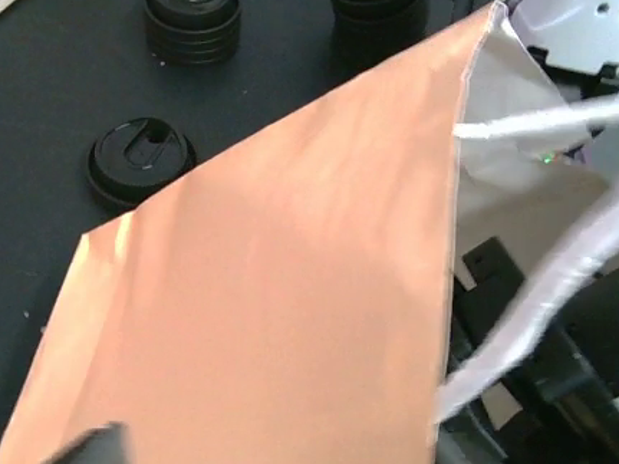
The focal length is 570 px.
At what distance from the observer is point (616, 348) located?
0.525 feet

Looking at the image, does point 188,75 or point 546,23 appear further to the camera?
point 188,75

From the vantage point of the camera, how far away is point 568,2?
0.348 meters

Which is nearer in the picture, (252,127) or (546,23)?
(546,23)

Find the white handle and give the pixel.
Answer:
[557, 277]

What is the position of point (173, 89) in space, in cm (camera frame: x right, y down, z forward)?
(-12.4, -12.8, 51.1)

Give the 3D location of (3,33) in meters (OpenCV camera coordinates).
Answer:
(-0.284, -0.184, 0.512)

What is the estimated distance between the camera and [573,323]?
0.561 feet

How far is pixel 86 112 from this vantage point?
18.86 inches

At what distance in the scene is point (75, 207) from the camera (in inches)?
16.80

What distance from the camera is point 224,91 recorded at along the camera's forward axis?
0.520 meters

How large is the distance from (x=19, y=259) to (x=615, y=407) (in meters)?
0.384

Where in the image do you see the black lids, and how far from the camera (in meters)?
[140, 157], 0.430 meters

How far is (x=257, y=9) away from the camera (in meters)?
0.591

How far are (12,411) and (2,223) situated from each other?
0.146 m

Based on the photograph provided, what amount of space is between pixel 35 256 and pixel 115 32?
25.1 cm

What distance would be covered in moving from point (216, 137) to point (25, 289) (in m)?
0.201

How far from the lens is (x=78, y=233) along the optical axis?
415 millimetres
